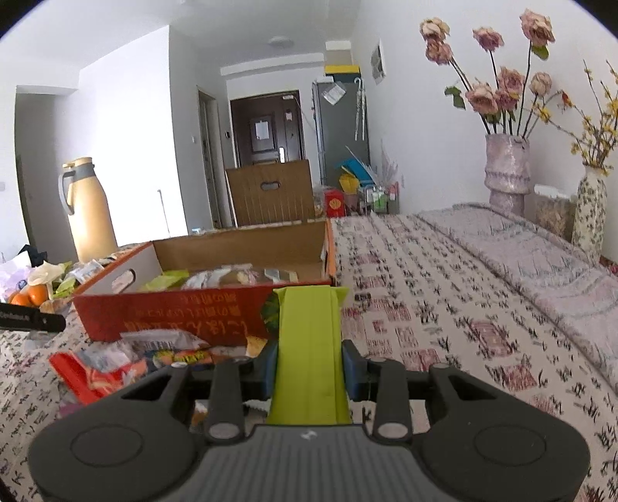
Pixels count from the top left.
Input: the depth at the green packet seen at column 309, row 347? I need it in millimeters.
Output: Roughly 124 mm from the viewpoint.
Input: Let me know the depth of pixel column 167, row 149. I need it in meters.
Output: The camera is 2.400 m from pixel column 167, row 149.
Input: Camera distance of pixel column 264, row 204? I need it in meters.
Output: Roughly 1.257 m from the viewpoint.
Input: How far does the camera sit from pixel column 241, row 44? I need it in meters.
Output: Depth: 2.816 m.
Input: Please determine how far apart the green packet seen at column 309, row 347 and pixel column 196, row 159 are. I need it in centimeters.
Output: approx 346.8 cm
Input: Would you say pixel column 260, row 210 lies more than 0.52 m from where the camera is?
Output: Yes
